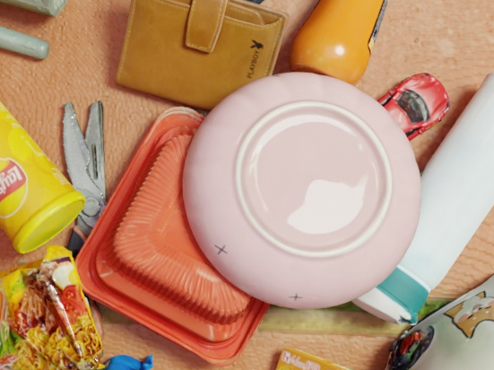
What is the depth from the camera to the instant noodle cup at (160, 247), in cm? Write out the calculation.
Edges: (203, 115), (99, 304)
Physical span across the view ≈ 17.8 cm
Span in pixels = √((203 − 99)² + (304 − 115)²) = 216 px
Focal length ≈ 820 px
Depth = focal length × physical span / span in pixels = 820 × 17.8 / 216 = 67.6 cm
